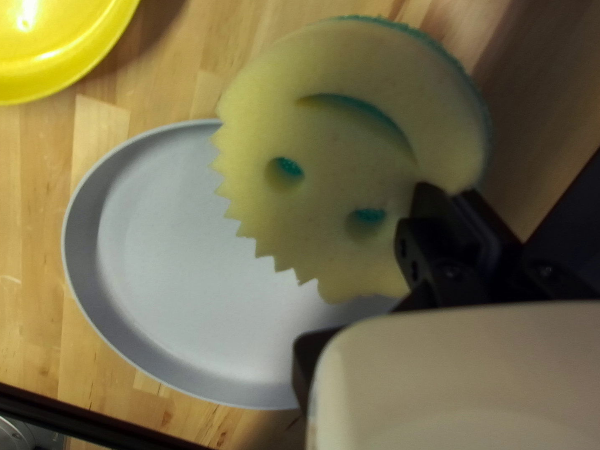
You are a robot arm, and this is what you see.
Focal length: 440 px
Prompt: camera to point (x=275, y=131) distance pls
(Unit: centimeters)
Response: 14.6 cm

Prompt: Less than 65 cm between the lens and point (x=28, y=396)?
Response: Yes

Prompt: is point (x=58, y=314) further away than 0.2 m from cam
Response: Yes

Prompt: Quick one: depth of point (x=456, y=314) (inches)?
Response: 3.2 in

